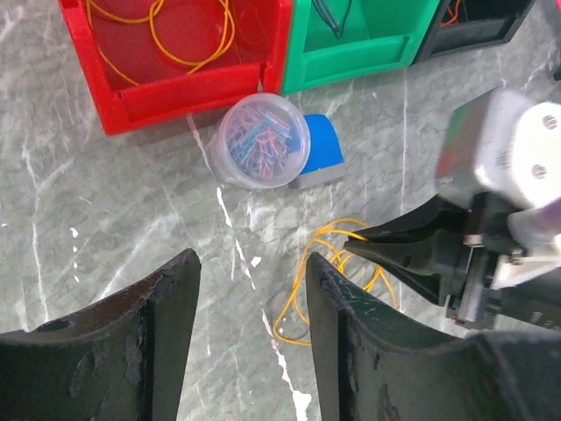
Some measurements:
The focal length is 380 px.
From the middle of the image, which direction, right or left, should a sideways sweep go so that it meets the green bin located at [378, 44] on its way to the border?
Options: left | right
Answer: right
Where, left or right, would the red bin located at [171, 94] be in a left-right mirrored copy of the picture?
Options: left | right
Answer: right
